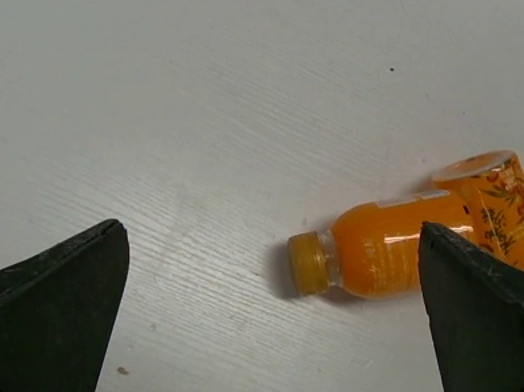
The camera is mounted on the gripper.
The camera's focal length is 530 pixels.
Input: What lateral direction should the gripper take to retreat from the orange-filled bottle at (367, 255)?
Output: left
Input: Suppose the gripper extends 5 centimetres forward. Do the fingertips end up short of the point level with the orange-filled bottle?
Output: yes
